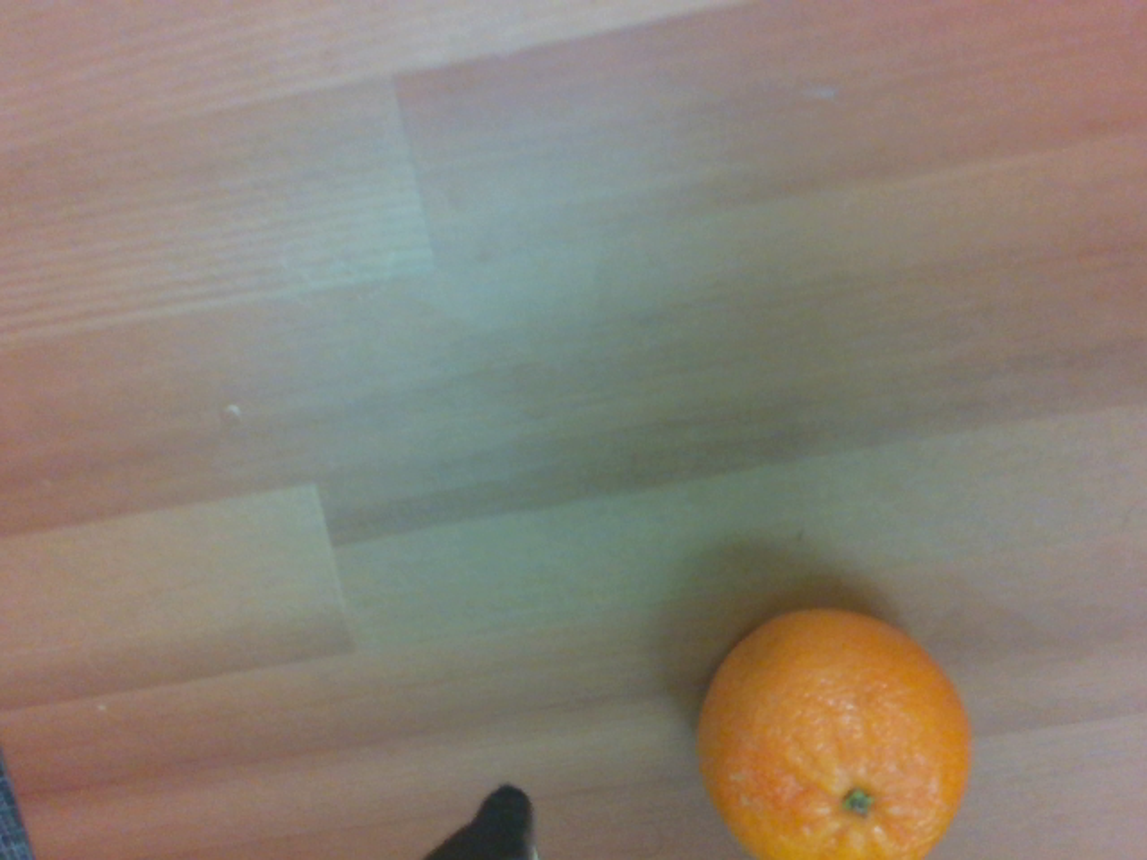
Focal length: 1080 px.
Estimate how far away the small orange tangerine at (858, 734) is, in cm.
20.2
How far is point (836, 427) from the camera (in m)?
0.23
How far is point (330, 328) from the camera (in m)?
0.23
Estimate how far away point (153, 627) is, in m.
0.24
